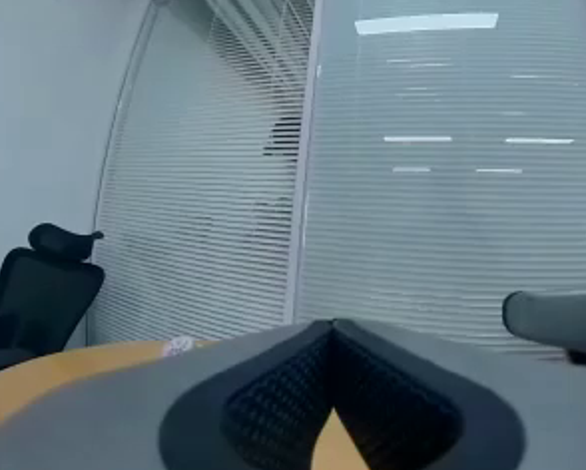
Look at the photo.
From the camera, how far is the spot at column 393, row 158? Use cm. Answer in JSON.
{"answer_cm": 91.2}
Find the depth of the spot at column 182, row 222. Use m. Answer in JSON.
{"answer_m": 1.221}
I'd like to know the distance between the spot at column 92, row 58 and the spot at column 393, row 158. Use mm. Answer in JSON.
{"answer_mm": 1710}
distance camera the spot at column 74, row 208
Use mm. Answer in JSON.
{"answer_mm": 1387}
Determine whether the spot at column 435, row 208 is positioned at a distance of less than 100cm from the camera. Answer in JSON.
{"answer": true}
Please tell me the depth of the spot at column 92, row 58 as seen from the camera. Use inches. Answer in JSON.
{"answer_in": 53.9}
